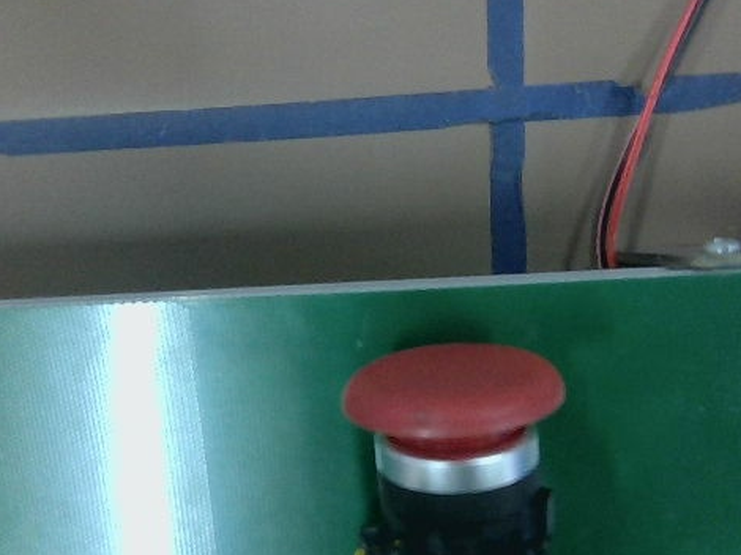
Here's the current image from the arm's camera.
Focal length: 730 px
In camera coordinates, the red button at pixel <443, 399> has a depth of 127 mm.
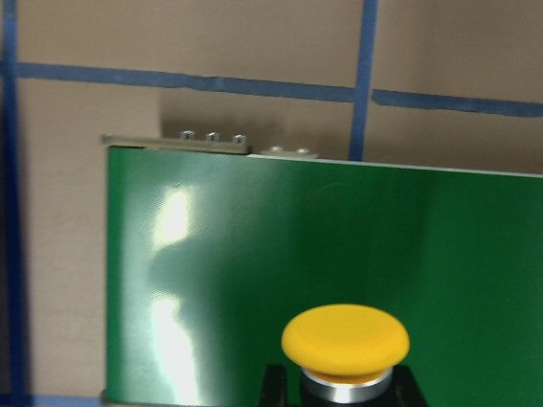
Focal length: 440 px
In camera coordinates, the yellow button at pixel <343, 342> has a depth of 143 mm.
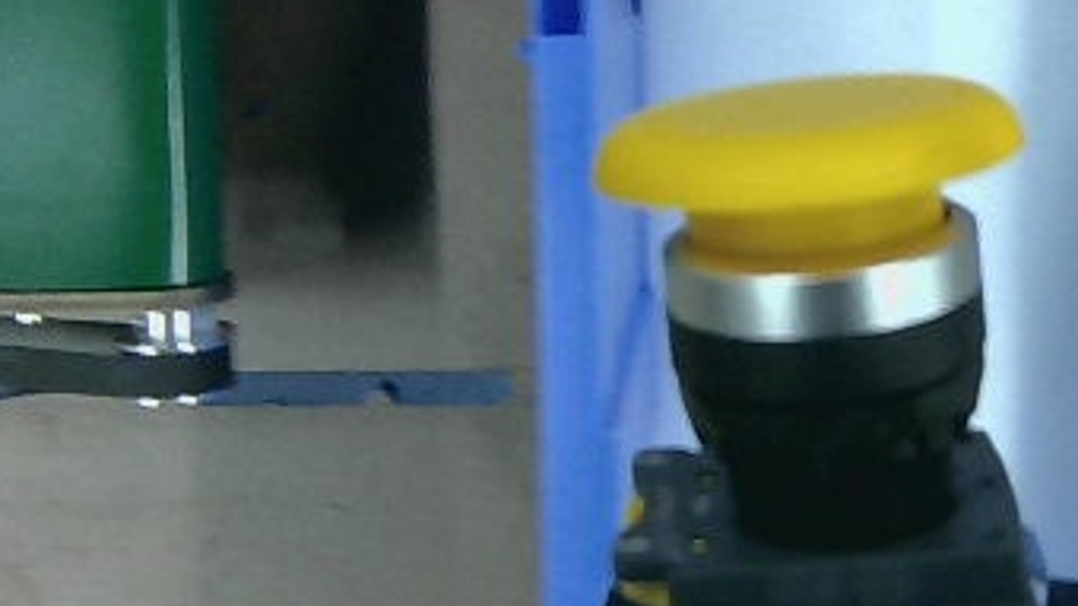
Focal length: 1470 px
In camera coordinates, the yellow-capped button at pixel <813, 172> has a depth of 135 mm.
